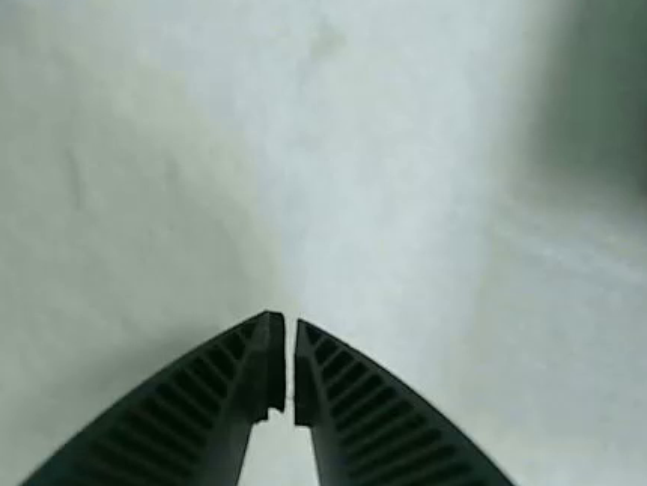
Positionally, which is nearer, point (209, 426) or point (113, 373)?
point (209, 426)

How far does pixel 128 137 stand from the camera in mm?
133

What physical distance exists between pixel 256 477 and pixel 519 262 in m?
0.07

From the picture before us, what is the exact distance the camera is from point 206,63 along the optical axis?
13.5 cm

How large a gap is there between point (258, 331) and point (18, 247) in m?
0.05

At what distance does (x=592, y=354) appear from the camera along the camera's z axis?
5.80 inches

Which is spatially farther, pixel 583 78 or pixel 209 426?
pixel 583 78

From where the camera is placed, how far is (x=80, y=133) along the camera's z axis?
0.13 m

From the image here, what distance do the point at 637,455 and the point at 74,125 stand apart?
13.7 cm

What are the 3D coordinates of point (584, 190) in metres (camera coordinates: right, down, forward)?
(0.056, -0.011, 0.147)

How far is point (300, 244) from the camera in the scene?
13.8cm

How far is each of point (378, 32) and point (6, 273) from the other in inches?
3.46

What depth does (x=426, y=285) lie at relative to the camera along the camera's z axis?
14.2 cm

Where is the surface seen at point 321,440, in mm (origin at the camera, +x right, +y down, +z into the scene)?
(0, 30, 103)

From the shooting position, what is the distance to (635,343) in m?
0.15

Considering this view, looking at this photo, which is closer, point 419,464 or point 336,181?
point 419,464

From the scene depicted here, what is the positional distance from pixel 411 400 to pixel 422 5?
82 mm

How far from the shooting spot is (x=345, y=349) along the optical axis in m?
0.12

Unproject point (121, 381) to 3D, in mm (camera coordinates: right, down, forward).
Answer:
(-40, 27, 134)

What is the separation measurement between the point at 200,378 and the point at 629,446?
0.10 metres

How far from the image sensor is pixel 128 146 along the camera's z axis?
0.13 meters
